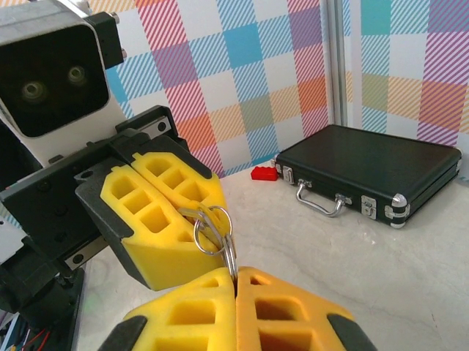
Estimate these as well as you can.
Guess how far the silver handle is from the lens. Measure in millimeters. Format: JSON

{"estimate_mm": 600}

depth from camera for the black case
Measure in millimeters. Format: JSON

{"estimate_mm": 496}

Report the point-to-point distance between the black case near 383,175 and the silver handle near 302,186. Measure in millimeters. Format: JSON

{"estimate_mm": 157}

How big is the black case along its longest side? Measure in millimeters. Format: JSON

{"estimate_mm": 313}

